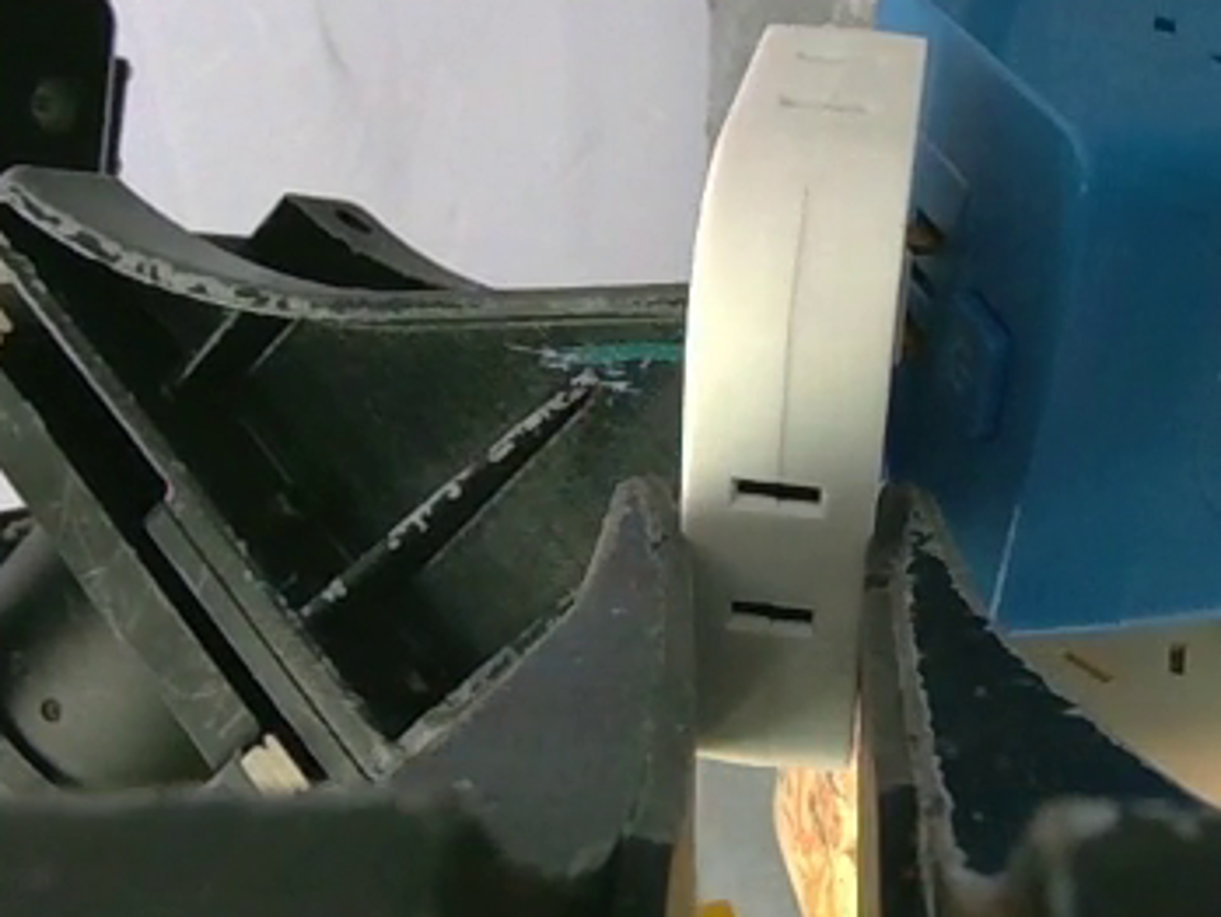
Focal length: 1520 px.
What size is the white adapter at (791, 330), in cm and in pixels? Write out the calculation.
Real size ≈ 6.5 cm
Endpoints: (749, 762), (822, 28)
Size in the image = √((822 - 749)² + (762 - 28)²) = 738 px
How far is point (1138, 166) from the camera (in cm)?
13.9
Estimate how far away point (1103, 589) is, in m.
0.161
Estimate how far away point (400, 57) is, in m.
0.628
